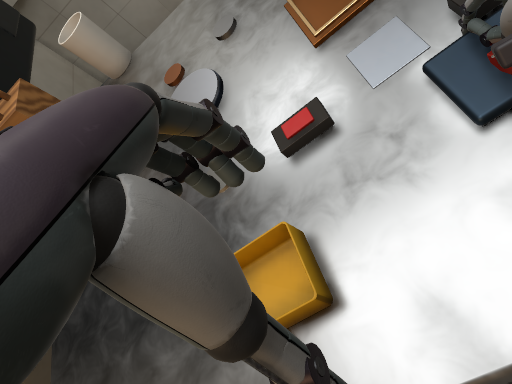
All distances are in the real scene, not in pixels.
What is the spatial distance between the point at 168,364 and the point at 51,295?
22.10 inches

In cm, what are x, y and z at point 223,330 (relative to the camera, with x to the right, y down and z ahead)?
(-0.9, 3.8, 9.8)

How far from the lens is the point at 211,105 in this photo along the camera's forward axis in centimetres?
18.0

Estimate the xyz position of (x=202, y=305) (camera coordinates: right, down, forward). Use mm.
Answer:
(-14, 29, 91)

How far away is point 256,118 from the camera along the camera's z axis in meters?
0.640

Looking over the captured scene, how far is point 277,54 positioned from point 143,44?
526 millimetres

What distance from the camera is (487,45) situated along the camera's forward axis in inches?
16.06

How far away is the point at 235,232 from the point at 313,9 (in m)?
0.419

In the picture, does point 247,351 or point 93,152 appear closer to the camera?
point 93,152

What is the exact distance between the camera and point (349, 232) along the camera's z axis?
1.517 feet

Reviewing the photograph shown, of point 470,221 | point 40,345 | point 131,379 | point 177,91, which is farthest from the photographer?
point 177,91

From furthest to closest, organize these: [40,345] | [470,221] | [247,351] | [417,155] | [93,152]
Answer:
[417,155], [470,221], [247,351], [93,152], [40,345]

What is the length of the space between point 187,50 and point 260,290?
2.046ft

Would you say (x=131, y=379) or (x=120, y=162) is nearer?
(x=120, y=162)

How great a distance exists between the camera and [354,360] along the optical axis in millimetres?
405

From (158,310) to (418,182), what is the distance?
0.413 metres

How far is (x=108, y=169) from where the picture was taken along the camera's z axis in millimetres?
86

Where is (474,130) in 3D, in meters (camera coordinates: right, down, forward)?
(0.255, -0.072, 0.419)

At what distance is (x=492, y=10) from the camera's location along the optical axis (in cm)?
45.8

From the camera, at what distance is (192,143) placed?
0.665 ft

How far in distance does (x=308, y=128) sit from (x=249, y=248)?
7.77 inches

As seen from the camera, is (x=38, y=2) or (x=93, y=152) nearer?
(x=93, y=152)

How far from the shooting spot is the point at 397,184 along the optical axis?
449 millimetres
